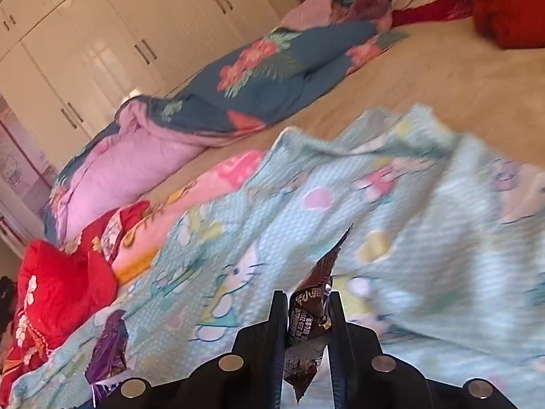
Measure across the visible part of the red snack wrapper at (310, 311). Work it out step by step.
Actual size ≈ 1.5 cm
Edges: (289, 307), (329, 315)
Size in pixels = √((329 - 289)² + (315 - 307)²) = 41 px
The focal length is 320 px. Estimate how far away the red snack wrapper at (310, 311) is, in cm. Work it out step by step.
Depth = focal length × actual size / size in pixels = 320 × 1.5 / 41 = 11.7 cm
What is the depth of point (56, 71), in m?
1.761
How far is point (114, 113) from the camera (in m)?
2.163
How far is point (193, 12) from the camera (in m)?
2.175
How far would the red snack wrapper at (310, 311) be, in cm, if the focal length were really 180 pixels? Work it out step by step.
Depth = focal length × actual size / size in pixels = 180 × 1.5 / 41 = 6.6 cm
